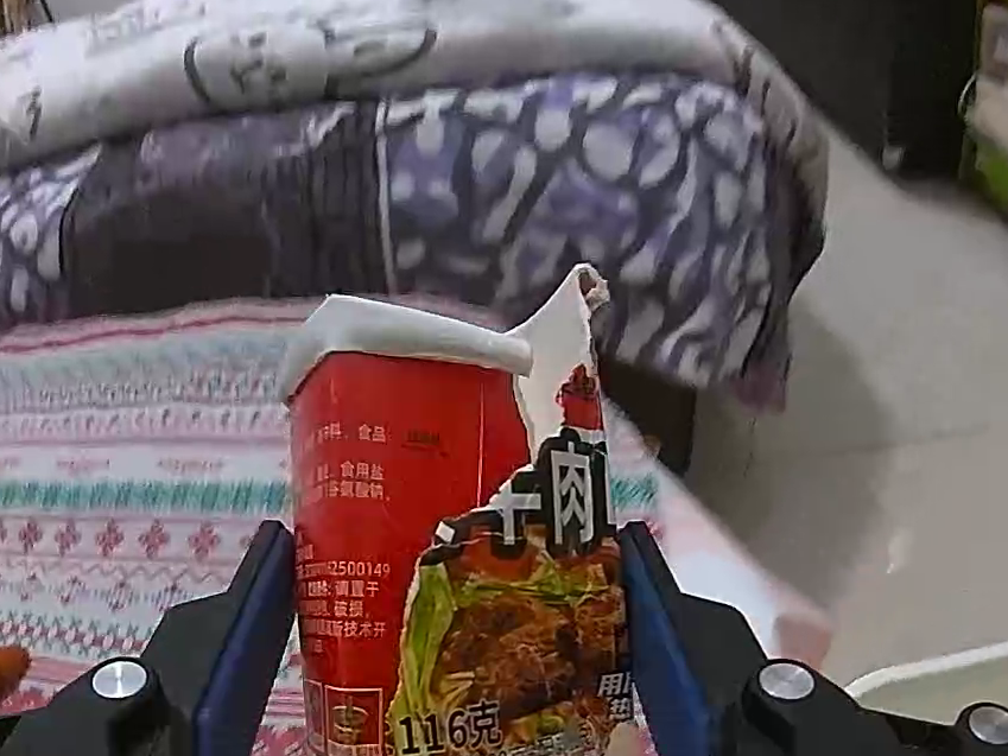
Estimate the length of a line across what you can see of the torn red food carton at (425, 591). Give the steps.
Actual span ≈ 4.7 cm
Endpoints: (298, 603), (619, 575)
Span in the image = sqrt((619 - 298)^2 + (603 - 575)^2) = 322 px
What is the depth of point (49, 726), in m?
0.062
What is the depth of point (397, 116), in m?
0.495
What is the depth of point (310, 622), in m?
0.100
